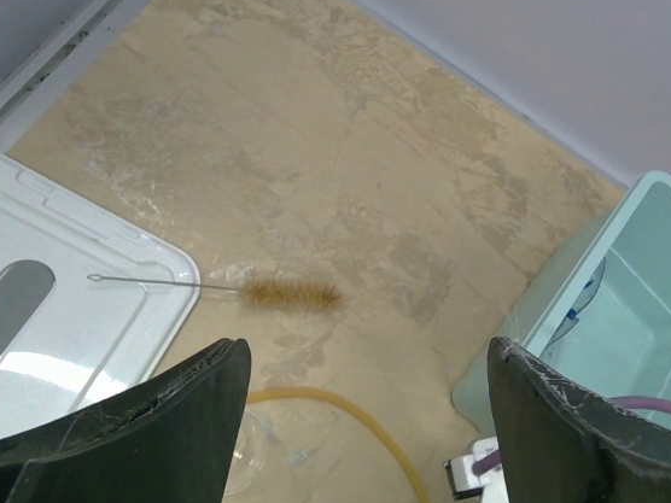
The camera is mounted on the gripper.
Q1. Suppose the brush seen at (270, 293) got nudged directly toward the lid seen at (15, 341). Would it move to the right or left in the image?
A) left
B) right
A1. A

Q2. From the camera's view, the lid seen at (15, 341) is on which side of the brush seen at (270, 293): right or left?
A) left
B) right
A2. A

